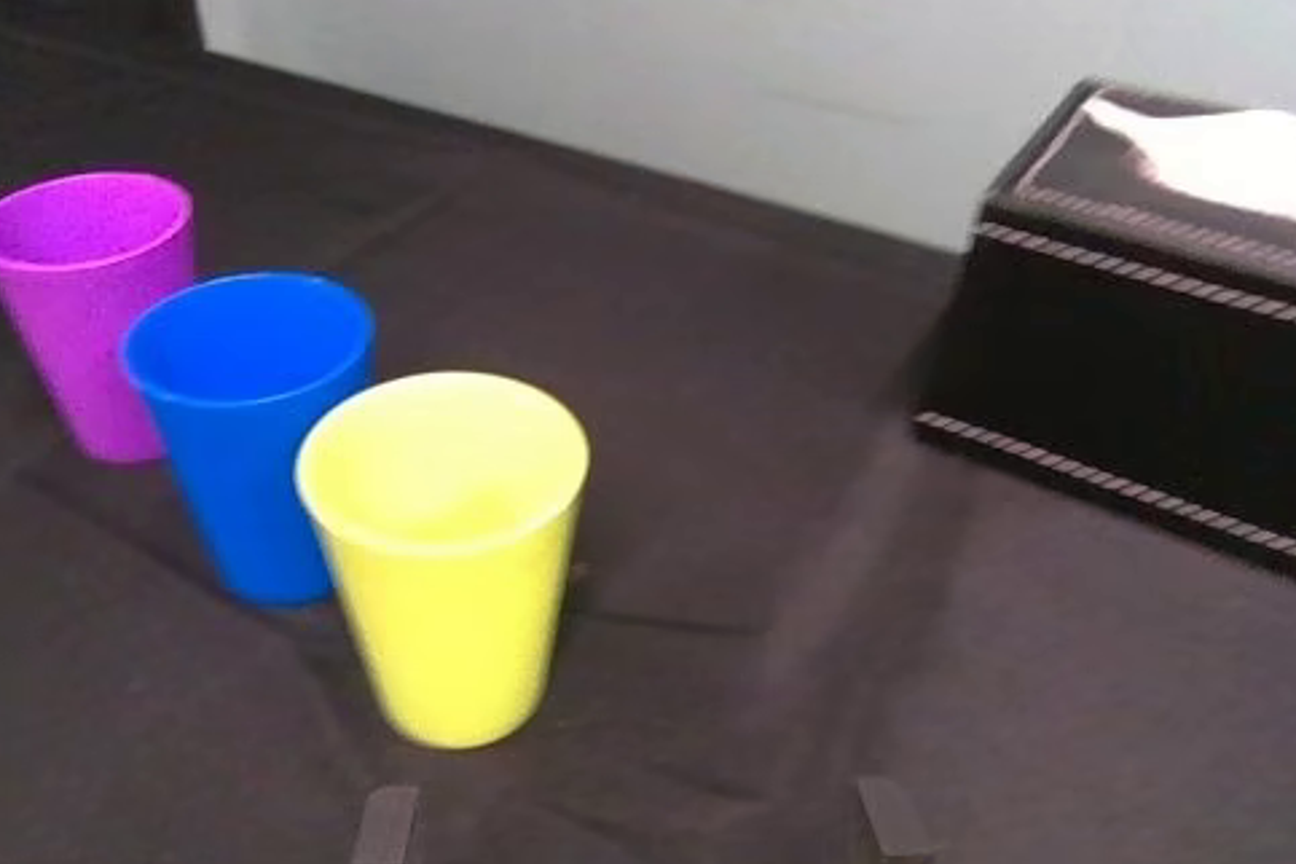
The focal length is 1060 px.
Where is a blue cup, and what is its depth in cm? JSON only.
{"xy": [256, 422], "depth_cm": 25.8}
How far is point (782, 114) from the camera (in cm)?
77.8
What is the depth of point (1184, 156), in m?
0.340
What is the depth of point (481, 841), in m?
0.258
